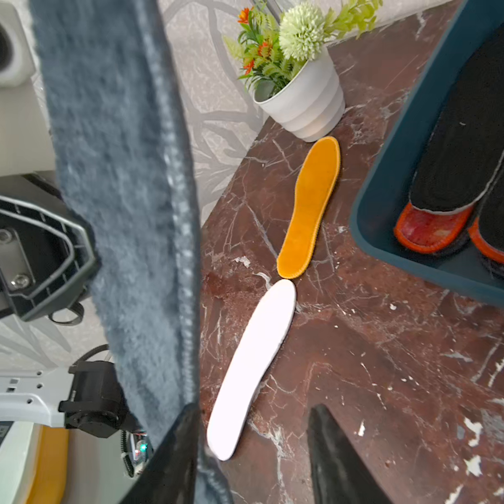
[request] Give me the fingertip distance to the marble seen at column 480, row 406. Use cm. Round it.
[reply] 22 centimeters.
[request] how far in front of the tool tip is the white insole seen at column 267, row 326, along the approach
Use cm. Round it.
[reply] 25 centimeters.
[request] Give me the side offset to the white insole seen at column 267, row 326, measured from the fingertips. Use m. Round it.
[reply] 0.02 meters to the right.
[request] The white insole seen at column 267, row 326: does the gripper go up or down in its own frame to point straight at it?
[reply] Down.
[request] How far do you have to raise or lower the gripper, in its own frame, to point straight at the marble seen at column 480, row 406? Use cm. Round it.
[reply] 10 centimeters down.
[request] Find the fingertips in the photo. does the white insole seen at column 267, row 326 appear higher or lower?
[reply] Higher.
